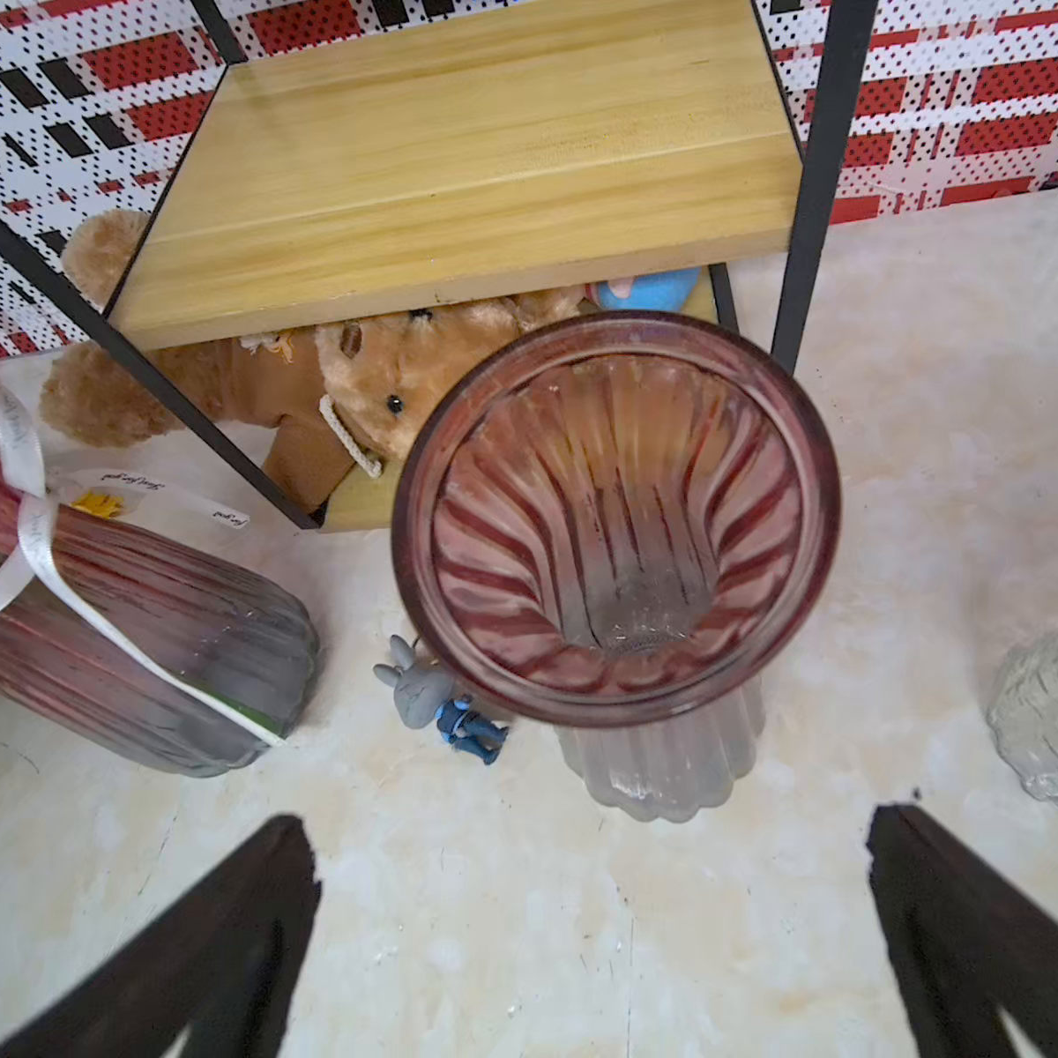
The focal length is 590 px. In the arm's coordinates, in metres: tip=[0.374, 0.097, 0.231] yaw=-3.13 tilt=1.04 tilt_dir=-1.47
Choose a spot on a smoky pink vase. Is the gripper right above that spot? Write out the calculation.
Smoky pink vase: at (620, 501)
Going straight down, the gripper lands at: (660, 905)
Gap right in the image ≈ 0.002 m
Gap up in the image ≈ 0.094 m
Image right, in the arm's axes = (cos(yaw), sin(yaw)) = (cos(-3.13), sin(-3.13)) = (-1.000, -0.012)
Image up, in the arm's axes = (-sin(yaw), cos(yaw)) = (0.012, -1.000)
Move = gap right × image right + gap up × image up = 0.002 × (-1.000, -0.012) + 0.094 × (0.012, -1.000) = (-0.001, -0.094) m
Goal = tip + move = (0.374, 0.097) + (-0.001, -0.094) = (0.373, 0.003) m
Length of the move = √((-0.001)² + (-0.094)²) = 0.094 m
Lined up (within 0.02 m)? 0.094 ≥ 0.02, so no
